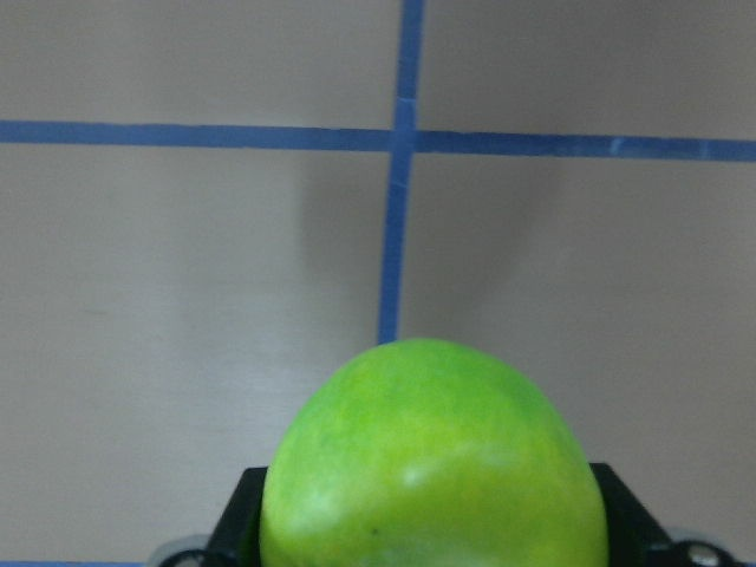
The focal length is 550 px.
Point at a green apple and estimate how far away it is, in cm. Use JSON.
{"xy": [429, 457], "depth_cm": 14.6}
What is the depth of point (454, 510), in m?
0.143
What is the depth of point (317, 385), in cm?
28.5
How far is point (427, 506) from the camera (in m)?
0.143
